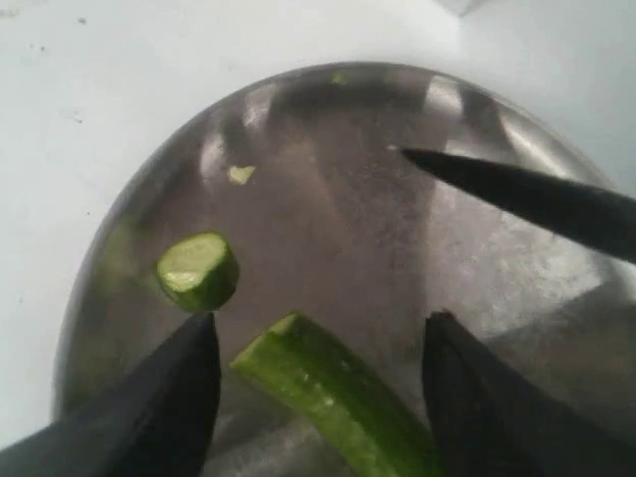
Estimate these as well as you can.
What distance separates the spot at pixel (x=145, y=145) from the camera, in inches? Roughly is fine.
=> 8
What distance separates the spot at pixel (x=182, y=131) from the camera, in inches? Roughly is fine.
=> 8
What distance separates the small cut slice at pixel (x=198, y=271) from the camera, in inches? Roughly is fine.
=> 7
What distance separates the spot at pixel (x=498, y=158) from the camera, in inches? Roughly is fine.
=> 10
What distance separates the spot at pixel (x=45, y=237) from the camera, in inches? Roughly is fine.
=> 7
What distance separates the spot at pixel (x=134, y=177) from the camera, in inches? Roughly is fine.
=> 7
